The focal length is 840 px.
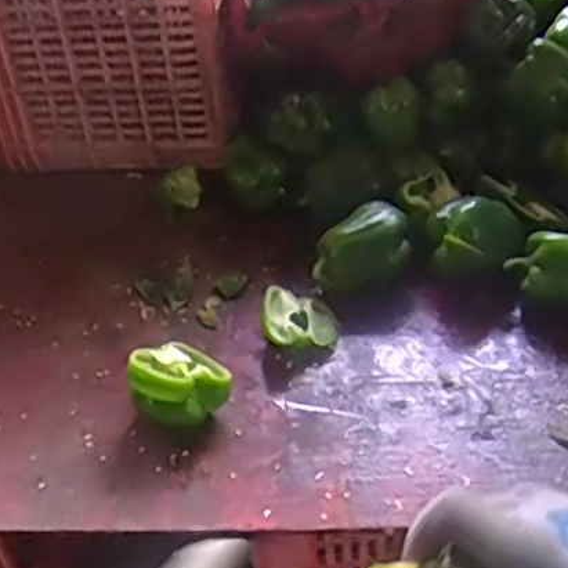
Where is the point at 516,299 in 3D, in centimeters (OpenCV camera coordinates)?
(22.5, 1.4, 82.6)

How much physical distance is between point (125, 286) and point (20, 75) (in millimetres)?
304

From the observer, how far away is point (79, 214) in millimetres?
1009

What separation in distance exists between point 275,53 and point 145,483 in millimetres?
494

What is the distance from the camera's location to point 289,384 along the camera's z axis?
784 mm

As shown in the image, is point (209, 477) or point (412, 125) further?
point (412, 125)

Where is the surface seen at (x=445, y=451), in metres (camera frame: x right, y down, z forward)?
(0.134, 0.138, 0.718)

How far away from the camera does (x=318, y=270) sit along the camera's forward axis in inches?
33.53

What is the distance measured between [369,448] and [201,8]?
52.1 cm

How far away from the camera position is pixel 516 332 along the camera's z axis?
2.680 ft

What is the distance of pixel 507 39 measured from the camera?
91.6 centimetres

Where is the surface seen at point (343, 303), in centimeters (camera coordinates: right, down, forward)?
(5.9, 1.9, 84.5)

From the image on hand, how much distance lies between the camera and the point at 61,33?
0.957 m

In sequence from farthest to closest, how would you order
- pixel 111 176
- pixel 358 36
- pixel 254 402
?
pixel 111 176 → pixel 358 36 → pixel 254 402

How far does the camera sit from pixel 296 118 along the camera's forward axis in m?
0.934

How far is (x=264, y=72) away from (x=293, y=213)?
0.167 metres

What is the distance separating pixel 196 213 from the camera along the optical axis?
39.04 inches

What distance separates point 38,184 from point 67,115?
0.318 ft

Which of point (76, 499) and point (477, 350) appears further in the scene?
point (477, 350)

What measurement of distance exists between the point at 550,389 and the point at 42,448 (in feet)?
1.475

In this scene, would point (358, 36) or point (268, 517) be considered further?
point (358, 36)

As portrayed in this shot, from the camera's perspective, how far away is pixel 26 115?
1.010m

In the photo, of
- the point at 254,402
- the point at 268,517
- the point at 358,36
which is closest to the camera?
the point at 268,517
